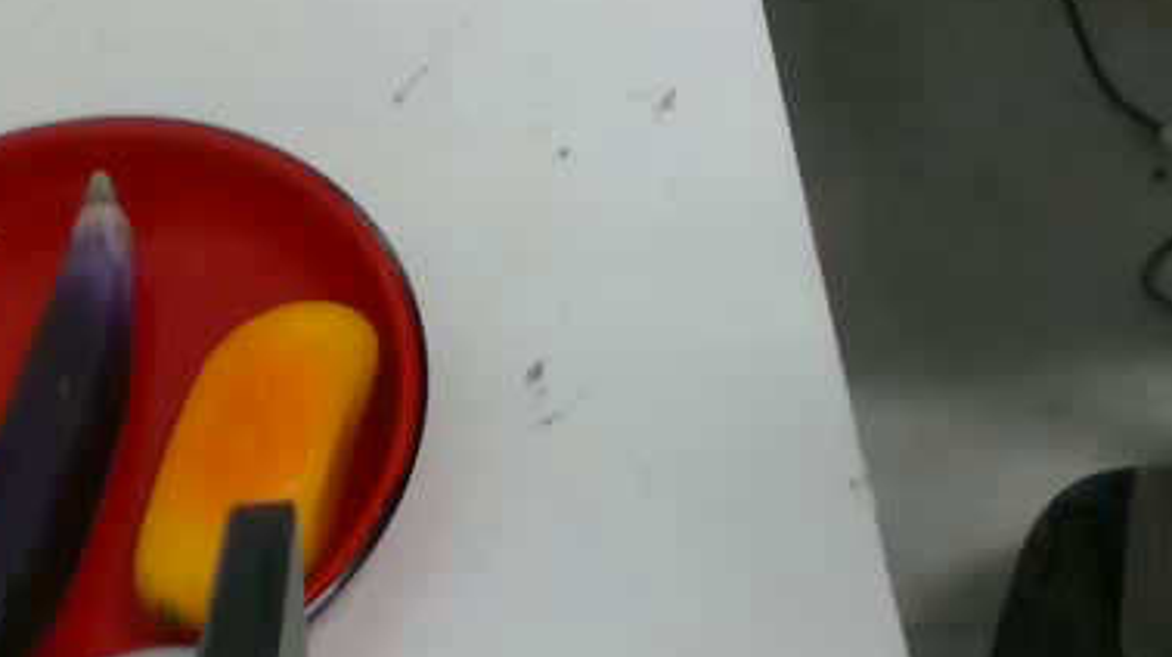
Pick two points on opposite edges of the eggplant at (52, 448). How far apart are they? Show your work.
Real span ≈ 3.8 cm
Opposite edges: (2, 427), (107, 472)
Span in the image = sqrt((107 - 2)^2 + (472 - 427)^2) = 114 px
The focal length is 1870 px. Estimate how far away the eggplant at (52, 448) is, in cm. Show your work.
Depth = focal length * real span / span in the image = 1870 * 3.8 / 114 = 62.3 cm
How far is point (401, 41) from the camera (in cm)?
75.2
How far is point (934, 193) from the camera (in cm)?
143.1
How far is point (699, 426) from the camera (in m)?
0.643
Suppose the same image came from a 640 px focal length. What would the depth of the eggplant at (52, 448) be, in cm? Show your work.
Depth = focal length * real span / span in the image = 640 * 3.8 / 114 = 21.3 cm
